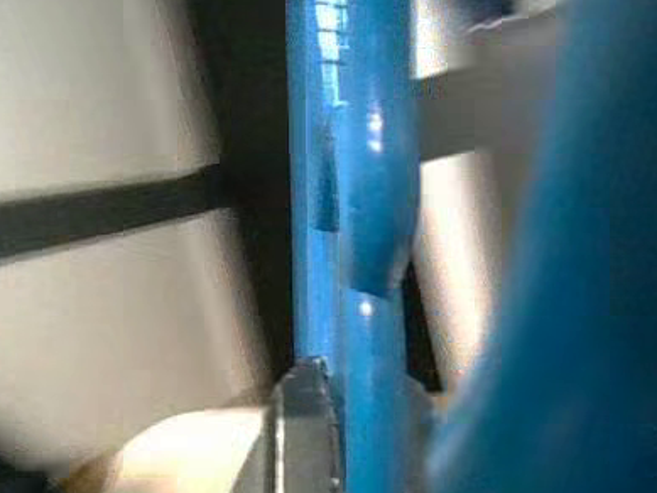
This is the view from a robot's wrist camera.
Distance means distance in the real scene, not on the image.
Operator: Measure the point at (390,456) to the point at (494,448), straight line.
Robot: 1.1 cm
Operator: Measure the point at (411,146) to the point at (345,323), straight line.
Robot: 1.8 cm
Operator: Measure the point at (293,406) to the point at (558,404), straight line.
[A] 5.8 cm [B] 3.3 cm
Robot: B
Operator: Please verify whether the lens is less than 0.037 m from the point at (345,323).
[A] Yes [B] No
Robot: B
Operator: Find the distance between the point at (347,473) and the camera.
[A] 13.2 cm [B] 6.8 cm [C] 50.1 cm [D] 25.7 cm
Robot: B
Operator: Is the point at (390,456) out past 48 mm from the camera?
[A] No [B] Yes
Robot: B
